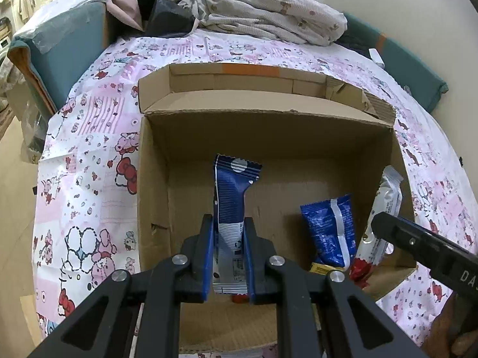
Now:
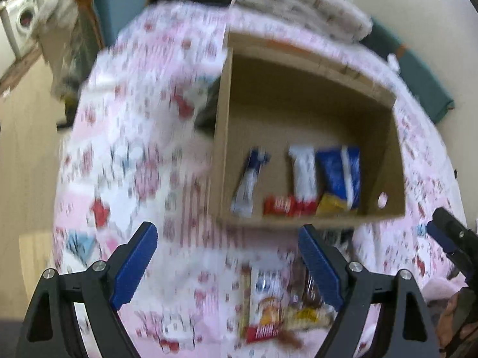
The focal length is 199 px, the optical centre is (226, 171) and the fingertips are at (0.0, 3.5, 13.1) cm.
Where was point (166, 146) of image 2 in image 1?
[117, 229]
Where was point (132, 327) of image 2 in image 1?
out of view
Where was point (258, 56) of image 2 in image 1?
[191, 107]
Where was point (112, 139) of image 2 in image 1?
[64, 223]
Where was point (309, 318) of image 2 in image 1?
out of view
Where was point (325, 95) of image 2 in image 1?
[298, 135]
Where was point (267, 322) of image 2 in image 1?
out of view
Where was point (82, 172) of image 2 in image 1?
[45, 259]
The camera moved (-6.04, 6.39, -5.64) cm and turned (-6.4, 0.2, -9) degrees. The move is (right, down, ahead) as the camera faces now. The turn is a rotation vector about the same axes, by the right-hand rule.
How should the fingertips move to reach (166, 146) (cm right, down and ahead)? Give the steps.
Match in image 1: (117, 229)
Lens distortion: too large to triangulate
Estimated depth ~ 28.2 cm
Right of the camera ~ -8.9 cm
Down from the camera ~ -3.7 cm
From the fingertips = (right, down, depth) - fingertips = (-8.9, -3.7, 28.2) - (0.0, 3.5, 13.1) = (-8.9, -7.2, 15.1) cm
Would the fingertips close on that exact spot? no
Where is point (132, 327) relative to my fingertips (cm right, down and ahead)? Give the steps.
Match in image 1: out of view, so can't triangulate
Estimated depth ~ 15.8 cm
Right of the camera ~ -11.0 cm
Down from the camera ~ 18.2 cm
From the fingertips = (right, down, depth) - fingertips = (-11.0, 18.2, 15.8) - (0.0, 3.5, 13.1) = (-11.0, 14.7, 2.7) cm
Would the fingertips close on that exact spot? no
